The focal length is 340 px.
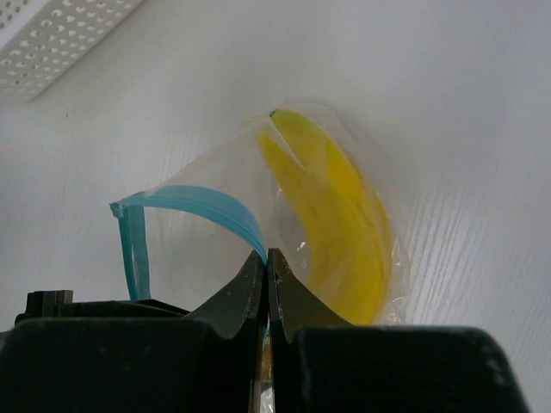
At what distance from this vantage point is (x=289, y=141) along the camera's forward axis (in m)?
0.265

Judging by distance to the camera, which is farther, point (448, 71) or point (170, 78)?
point (170, 78)

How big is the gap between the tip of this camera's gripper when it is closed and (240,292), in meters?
0.056

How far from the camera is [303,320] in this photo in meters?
0.075

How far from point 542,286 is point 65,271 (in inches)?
16.39

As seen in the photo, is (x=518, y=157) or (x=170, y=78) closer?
(x=518, y=157)

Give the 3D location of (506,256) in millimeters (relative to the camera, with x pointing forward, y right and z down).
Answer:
(244, 169, 35)

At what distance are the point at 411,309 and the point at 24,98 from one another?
15.27 inches

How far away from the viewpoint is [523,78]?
0.232 m

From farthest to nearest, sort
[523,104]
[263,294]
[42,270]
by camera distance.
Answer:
[42,270] → [523,104] → [263,294]

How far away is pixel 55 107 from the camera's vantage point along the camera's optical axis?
322mm

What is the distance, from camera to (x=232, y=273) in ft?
0.975

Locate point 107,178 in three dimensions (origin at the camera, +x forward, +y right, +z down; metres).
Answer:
(0.316, -0.158, -0.029)

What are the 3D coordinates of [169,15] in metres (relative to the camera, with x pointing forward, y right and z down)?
(0.288, -0.092, -0.168)

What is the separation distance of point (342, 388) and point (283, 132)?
249 millimetres

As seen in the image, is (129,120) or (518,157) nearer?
(518,157)

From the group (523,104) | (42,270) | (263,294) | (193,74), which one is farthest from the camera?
(42,270)

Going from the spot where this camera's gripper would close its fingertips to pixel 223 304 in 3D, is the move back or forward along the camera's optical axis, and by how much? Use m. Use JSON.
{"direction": "back", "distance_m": 0.063}

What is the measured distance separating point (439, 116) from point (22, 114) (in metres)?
0.383

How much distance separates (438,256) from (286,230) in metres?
0.119

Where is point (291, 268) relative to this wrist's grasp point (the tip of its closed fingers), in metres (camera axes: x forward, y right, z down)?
(0.130, 0.017, 0.028)

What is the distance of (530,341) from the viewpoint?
0.807 ft

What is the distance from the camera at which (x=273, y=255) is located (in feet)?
0.432

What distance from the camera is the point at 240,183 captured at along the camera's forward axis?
286 mm

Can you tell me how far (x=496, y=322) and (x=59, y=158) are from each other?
407 millimetres

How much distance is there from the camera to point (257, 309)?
85 mm

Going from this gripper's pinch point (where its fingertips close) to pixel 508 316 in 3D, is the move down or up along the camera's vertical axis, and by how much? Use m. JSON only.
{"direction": "down", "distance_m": 0.059}
